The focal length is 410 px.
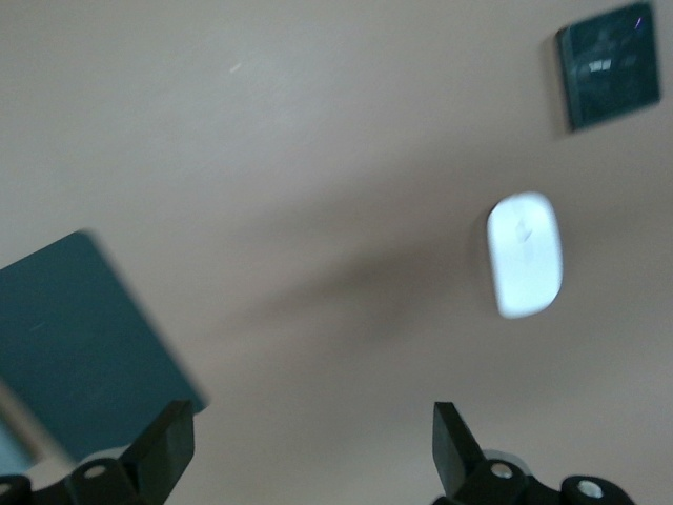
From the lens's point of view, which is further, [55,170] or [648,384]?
[648,384]

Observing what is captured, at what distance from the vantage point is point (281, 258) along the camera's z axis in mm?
372

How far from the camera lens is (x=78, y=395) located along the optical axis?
0.40 metres

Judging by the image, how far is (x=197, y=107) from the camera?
33.3 centimetres

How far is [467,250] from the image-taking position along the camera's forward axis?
380 millimetres

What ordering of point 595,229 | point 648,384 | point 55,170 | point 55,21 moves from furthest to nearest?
point 648,384 → point 595,229 → point 55,170 → point 55,21

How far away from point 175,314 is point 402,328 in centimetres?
21.7

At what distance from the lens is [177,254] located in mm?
366

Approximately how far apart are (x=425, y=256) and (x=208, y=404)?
10.29 inches

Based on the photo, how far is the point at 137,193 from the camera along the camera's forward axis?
35.0 cm

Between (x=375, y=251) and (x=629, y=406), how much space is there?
0.33 m

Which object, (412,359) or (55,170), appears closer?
(55,170)

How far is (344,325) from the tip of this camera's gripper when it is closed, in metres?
0.23

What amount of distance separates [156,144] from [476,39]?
0.28 m

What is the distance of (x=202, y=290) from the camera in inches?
14.83

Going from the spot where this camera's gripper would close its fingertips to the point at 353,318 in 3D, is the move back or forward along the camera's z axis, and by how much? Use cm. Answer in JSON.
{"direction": "forward", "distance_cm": 22.8}

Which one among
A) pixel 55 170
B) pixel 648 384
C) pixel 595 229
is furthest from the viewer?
pixel 648 384

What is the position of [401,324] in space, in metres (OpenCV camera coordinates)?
(0.060, 0.066, 0.397)

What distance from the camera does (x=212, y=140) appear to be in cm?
34.1

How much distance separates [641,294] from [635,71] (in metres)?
0.21

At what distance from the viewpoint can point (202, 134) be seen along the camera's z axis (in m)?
0.34

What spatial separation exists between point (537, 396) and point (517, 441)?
0.06m

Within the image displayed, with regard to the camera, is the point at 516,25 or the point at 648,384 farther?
the point at 648,384

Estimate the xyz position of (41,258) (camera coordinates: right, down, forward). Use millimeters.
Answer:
(-266, 1, 360)

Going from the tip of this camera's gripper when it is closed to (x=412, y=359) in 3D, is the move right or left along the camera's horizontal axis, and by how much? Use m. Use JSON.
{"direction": "right", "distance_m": 0.083}

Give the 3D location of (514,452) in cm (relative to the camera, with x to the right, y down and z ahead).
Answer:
(19.3, 21.6, 44.7)

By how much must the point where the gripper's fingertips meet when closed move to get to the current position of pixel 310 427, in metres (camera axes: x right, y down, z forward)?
(-0.020, 0.116, 0.259)
